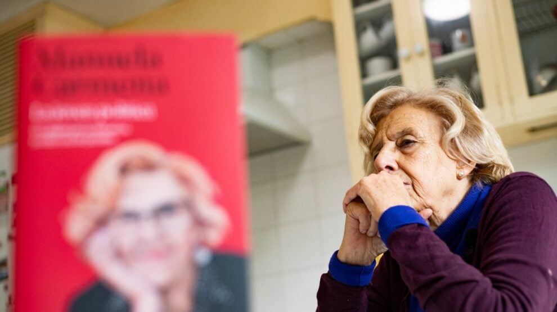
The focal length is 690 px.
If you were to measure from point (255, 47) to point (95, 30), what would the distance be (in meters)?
0.86

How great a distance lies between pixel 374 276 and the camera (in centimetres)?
142

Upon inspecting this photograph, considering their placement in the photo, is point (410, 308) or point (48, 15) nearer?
point (410, 308)

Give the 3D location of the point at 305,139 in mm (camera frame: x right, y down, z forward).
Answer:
(121, -76, 3129)

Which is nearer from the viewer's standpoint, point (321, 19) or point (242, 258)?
point (242, 258)

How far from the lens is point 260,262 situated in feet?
10.5

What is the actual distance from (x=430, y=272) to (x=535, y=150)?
169 cm

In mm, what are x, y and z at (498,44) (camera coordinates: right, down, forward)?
(784, -400, 2477)

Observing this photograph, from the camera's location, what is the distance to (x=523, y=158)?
2525 mm

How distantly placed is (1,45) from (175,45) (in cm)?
320

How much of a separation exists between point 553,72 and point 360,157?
28.3 inches

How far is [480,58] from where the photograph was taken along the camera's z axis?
249 cm

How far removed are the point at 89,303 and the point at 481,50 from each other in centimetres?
223

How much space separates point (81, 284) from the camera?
516mm

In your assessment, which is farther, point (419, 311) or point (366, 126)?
point (366, 126)

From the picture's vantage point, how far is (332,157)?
10.1 ft

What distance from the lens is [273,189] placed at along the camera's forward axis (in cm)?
322

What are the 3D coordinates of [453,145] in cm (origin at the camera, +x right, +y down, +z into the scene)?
(34, -2, 135)

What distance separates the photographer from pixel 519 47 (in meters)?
2.44

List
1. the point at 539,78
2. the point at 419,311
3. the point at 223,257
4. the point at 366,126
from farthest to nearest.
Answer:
the point at 539,78, the point at 366,126, the point at 419,311, the point at 223,257

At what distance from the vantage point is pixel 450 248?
4.17 feet

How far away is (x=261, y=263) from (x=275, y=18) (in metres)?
1.12

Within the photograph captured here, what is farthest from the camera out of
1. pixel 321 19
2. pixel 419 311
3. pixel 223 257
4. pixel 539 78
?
pixel 321 19
